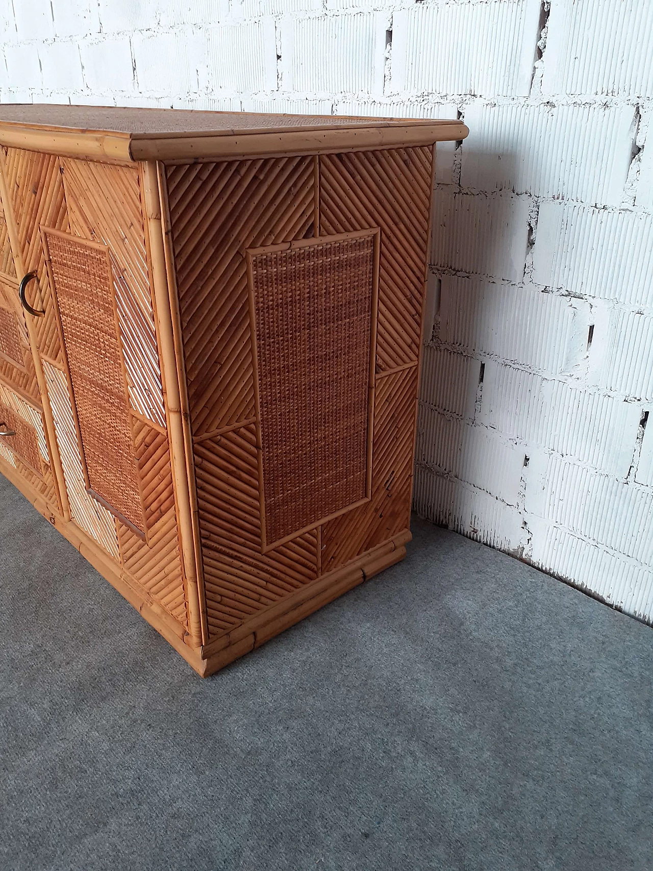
(1) Could you tell me the width of the rectangular wicker inset at (312, 376)?
Solution: 0.19 m
(2) Which one's longer overall, the cabinet door panel at (95, 373) or the bamboo pole at (181, 390)?
Solution: the bamboo pole
(3) Is the bamboo edge trim at (171, 396) the larger one, or is the rectangular wicker inset at (312, 376)?
Solution: the bamboo edge trim
